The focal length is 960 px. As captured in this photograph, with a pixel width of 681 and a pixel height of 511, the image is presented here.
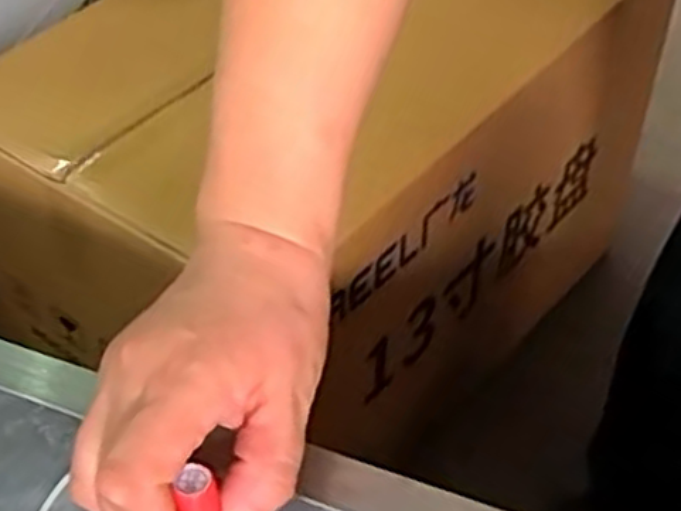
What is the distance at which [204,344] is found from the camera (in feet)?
1.016

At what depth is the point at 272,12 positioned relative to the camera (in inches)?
13.74

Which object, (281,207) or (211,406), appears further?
(281,207)

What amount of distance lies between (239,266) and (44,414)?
0.118m

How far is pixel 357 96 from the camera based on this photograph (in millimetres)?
359

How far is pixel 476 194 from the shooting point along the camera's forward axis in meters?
0.730

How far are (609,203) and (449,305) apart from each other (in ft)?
0.941

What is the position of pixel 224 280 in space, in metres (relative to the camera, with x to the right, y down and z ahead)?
(-0.041, 0.009, 0.332)

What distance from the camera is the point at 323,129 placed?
351 mm

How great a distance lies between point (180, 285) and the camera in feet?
1.122

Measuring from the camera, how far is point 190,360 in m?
0.305

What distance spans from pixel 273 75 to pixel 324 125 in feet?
0.085

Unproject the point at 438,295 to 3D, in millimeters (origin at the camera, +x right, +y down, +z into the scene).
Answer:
(72, 31, 759)

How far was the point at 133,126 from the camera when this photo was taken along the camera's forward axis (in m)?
0.664

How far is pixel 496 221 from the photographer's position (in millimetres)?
787

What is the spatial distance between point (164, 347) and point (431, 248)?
42.1cm

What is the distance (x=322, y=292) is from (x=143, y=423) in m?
0.086

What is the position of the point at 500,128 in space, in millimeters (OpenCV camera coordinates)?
(109, -90, 713)
